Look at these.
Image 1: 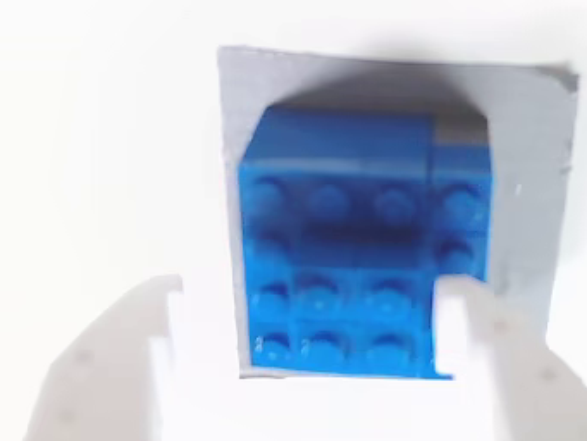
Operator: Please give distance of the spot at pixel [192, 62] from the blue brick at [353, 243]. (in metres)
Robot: 0.04
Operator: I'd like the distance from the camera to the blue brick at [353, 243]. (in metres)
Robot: 0.13
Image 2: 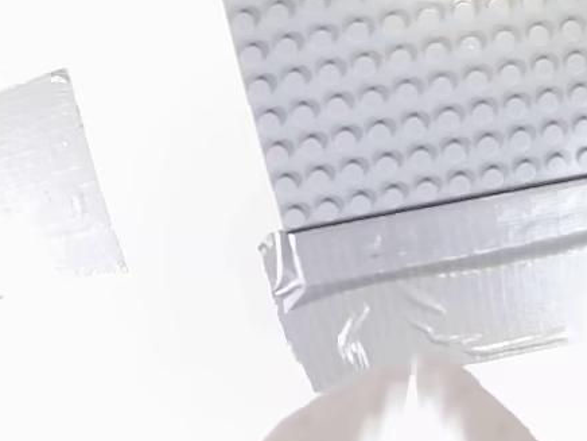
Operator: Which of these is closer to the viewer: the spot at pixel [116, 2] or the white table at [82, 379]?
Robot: spot at pixel [116, 2]
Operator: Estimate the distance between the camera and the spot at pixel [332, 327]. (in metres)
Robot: 0.20
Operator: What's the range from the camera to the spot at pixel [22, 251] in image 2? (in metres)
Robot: 0.20
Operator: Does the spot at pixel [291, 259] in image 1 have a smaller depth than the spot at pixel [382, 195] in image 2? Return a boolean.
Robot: True
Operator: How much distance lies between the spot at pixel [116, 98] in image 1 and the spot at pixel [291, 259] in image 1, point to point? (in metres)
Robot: 0.05
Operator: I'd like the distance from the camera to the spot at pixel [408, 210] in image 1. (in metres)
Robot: 0.13
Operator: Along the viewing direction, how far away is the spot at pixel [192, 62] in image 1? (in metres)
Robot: 0.15
